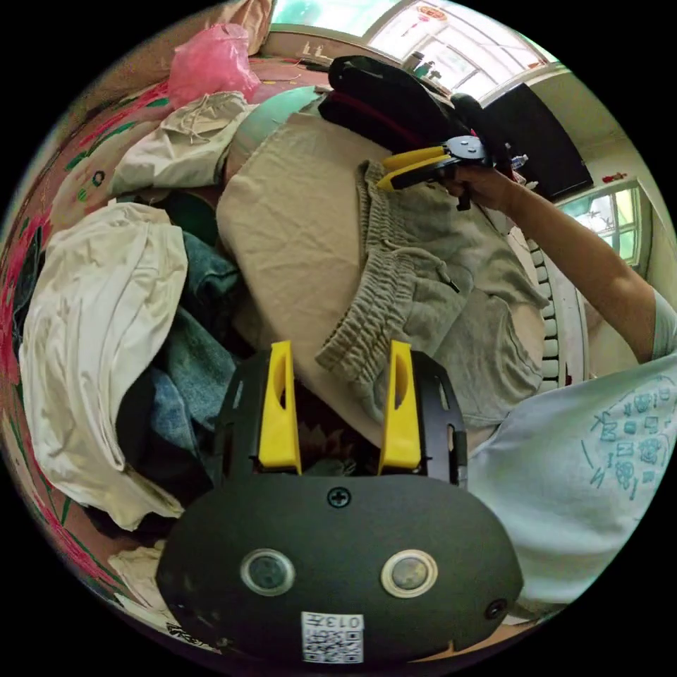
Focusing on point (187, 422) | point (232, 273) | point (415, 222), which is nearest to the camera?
point (187, 422)

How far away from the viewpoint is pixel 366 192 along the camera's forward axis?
0.334 metres

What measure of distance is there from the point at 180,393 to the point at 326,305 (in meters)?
0.226

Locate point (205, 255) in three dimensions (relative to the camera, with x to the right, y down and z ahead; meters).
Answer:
(-0.190, -0.124, 0.221)

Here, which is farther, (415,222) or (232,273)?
(415,222)

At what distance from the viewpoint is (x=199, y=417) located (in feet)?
0.533

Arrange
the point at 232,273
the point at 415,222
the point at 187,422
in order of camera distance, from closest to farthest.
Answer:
1. the point at 187,422
2. the point at 232,273
3. the point at 415,222

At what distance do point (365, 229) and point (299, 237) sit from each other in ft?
0.404

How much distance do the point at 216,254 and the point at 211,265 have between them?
44mm

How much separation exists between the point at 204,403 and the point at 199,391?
18 mm

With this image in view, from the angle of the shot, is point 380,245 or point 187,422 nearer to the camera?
point 187,422

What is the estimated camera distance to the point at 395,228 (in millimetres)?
321

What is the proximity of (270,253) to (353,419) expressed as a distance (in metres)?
0.288

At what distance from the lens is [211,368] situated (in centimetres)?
20.2

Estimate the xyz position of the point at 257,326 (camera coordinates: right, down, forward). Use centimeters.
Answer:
(-13.4, -3.0, 29.9)

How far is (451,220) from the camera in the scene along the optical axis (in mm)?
402

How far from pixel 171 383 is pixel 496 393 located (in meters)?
0.698

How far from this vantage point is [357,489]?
4.8cm

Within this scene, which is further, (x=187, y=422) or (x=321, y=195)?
(x=321, y=195)

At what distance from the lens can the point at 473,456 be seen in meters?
0.438

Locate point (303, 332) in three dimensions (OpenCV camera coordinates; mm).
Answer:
(-54, -18, 278)

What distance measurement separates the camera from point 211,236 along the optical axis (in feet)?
0.993

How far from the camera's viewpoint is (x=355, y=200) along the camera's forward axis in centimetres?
32.9
